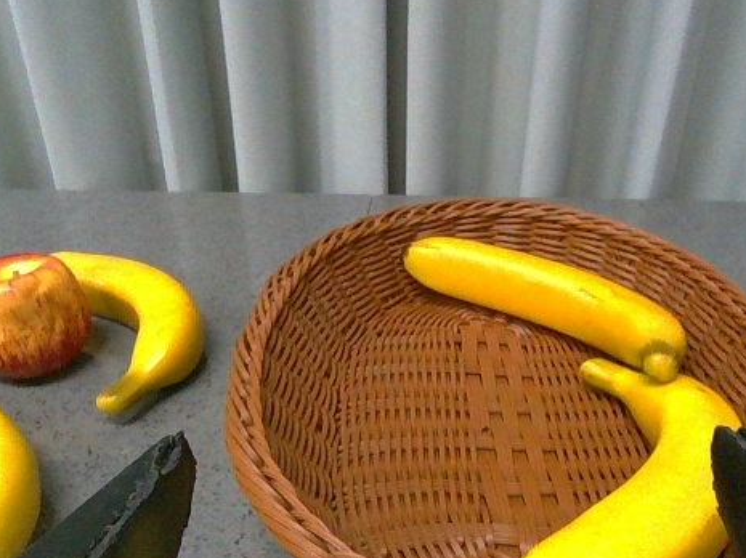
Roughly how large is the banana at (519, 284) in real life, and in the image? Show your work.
Real span ~ 17.4 cm
Endpoints: (416, 242), (685, 351)
Span in the image = sqrt((685 - 416)**2 + (351 - 242)**2) = 290 px
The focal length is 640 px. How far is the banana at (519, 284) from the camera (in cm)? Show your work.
Distance = focal length * real span / span in the image = 640 * 17.4 / 290 = 38.4 cm
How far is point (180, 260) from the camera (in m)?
0.520
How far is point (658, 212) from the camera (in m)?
0.617
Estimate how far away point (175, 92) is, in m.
0.603
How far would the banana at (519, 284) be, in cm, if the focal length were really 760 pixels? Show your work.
Distance = focal length * real span / span in the image = 760 * 17.4 / 290 = 45.6 cm
